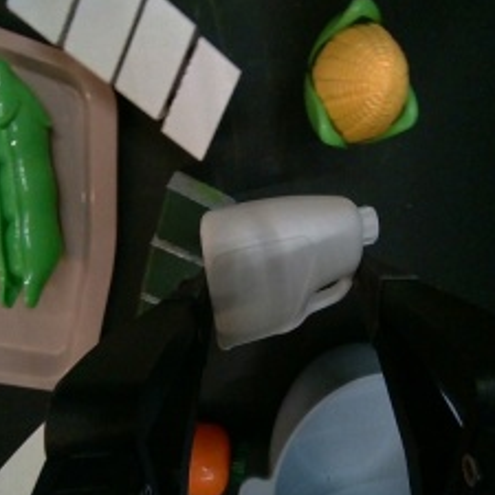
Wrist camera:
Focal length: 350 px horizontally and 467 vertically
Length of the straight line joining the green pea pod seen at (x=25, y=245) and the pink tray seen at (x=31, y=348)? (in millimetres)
approx 65 mm
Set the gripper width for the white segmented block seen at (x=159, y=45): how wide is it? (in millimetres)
22 mm wide.
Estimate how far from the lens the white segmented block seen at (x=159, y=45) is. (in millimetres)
159 mm or so.
